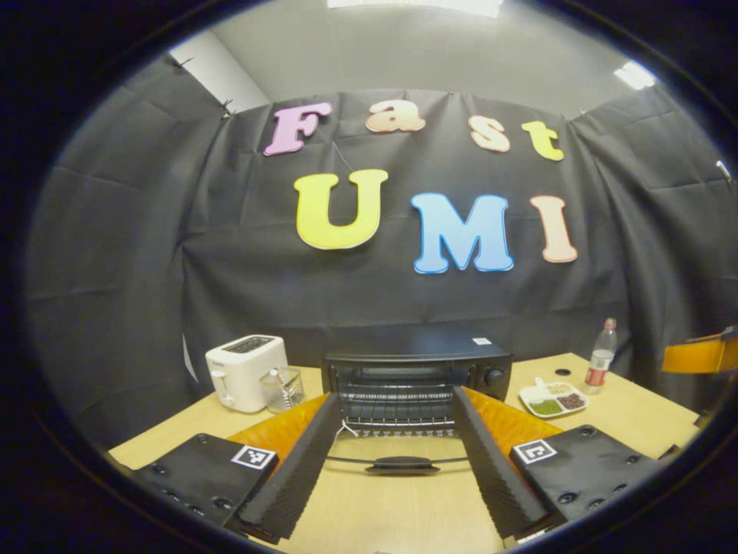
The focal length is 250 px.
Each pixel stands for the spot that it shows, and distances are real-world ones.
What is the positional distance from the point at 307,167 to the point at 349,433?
1022 millimetres

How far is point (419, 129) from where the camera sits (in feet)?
2.868

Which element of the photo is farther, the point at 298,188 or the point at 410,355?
the point at 298,188

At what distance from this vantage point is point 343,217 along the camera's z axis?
86.7 centimetres

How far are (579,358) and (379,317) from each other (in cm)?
76.9

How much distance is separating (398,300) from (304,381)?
0.436m

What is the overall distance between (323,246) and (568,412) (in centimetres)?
91.7

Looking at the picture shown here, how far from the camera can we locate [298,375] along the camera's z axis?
0.563m

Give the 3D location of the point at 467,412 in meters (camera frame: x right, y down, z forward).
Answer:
(0.051, 0.081, 0.103)

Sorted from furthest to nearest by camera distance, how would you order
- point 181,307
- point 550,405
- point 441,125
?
point 441,125 → point 181,307 → point 550,405

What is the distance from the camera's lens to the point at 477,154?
0.833 meters

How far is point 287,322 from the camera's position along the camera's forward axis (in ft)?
2.710

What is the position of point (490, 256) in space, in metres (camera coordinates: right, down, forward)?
(0.428, -0.084, 0.790)

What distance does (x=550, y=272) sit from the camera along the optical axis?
2.447 ft

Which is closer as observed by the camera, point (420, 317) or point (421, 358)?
point (421, 358)

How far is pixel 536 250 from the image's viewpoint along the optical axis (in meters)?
0.767

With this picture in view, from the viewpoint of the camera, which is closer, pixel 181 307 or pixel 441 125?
pixel 181 307

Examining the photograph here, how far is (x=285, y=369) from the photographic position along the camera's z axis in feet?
1.906

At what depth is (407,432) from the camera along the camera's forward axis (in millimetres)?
423

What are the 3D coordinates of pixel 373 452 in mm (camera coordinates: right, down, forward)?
(1, 385, 363)

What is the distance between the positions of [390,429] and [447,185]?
898 mm

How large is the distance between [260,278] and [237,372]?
0.449 metres

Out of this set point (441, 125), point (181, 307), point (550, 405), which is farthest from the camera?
point (441, 125)
